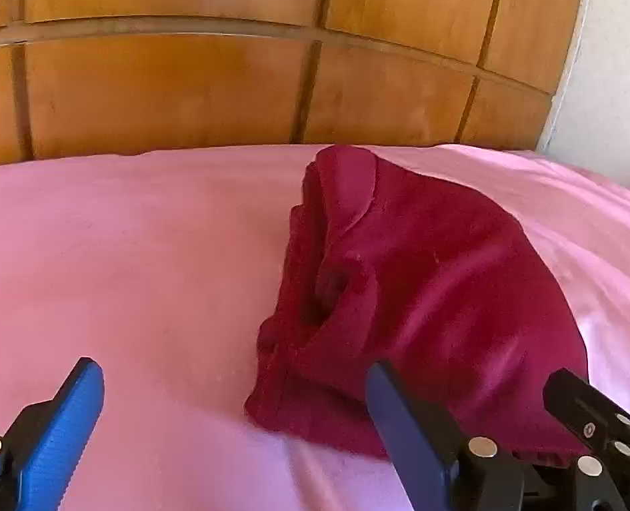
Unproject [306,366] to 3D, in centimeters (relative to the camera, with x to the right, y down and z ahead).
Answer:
(-0.3, 4.2, 15.4)

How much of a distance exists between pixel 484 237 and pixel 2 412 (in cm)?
29.6

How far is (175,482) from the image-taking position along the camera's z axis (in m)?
0.154

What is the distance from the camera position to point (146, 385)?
0.190 m

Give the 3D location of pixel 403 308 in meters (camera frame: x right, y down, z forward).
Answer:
(0.040, 0.023, 0.178)

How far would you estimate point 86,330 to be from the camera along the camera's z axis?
0.207m

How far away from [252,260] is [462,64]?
24.63 inches

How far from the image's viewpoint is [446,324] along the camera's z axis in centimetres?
17.9

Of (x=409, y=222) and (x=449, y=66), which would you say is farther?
(x=449, y=66)

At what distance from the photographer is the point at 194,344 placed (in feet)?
0.724

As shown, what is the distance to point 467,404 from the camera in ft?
0.518

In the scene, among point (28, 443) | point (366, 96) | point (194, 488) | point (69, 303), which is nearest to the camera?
point (28, 443)

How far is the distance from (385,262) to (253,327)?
90 millimetres

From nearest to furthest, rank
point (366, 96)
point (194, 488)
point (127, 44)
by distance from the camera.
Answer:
1. point (194, 488)
2. point (127, 44)
3. point (366, 96)

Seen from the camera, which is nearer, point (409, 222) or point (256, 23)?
point (409, 222)

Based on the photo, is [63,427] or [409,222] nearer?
[63,427]

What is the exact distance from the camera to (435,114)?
0.731 metres

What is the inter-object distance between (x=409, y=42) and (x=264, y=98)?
0.269 metres

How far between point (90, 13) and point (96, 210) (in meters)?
0.243

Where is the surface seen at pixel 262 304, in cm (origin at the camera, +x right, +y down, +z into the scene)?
(-3.3, 3.2, 26.1)

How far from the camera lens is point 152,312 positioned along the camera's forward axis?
0.232 m

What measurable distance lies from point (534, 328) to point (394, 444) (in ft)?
0.429

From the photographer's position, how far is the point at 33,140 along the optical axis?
40.1cm
